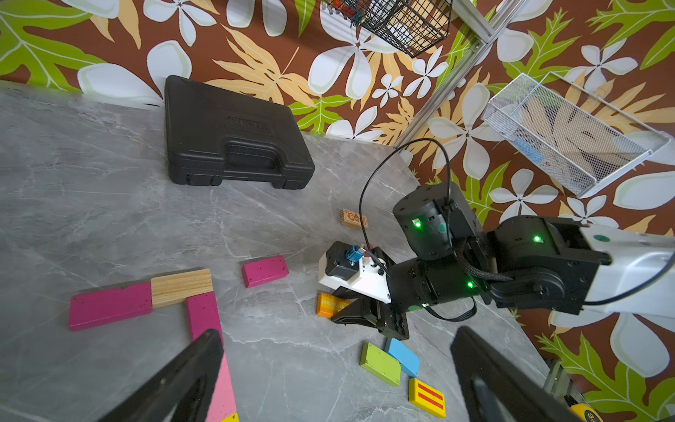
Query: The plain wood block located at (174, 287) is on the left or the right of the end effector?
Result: left
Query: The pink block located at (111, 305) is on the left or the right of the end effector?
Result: left
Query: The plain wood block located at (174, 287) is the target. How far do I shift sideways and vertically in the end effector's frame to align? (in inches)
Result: 7.3 in to the left, then 4.3 in down
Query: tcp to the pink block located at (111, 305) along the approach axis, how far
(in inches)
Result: 4.2 in
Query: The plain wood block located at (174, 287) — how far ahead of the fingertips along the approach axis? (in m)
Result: 0.141 m
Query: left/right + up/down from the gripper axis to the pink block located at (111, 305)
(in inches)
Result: 8.8 in to the left, then 3.9 in down
